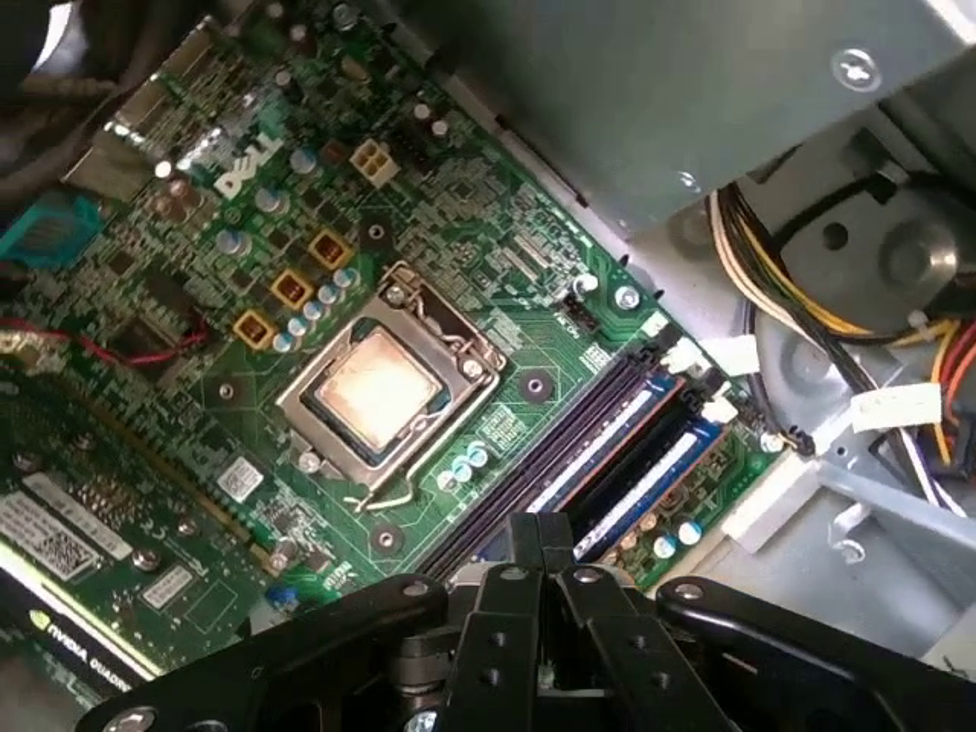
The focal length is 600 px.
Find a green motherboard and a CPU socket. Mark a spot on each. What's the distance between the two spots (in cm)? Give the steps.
Green motherboard: pixel (340, 305), depth ≈ 20.2 cm
CPU socket: pixel (412, 366), depth ≈ 20.2 cm
Difference across the image ≈ 3.2 cm
Depth difference = 20.2 - 20.2 = 0.0 cm
Distance = sqrt(difference across the image^2 + depth difference^2) = sqrt(3.2^2 + 0.0^2) = 3.2 cm
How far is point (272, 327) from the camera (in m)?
0.199
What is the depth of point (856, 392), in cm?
20.6
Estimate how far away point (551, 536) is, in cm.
14.8
